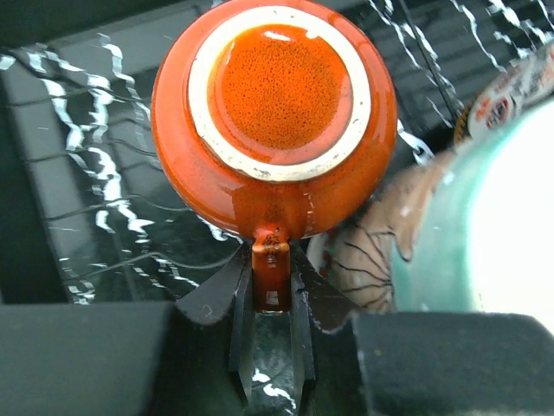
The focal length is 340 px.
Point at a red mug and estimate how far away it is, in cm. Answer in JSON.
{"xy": [273, 103], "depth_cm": 9.8}
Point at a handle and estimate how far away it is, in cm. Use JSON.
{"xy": [270, 249], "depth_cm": 10.8}
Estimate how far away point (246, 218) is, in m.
0.109
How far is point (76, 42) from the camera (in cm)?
22.1
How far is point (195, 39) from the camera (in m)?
0.107
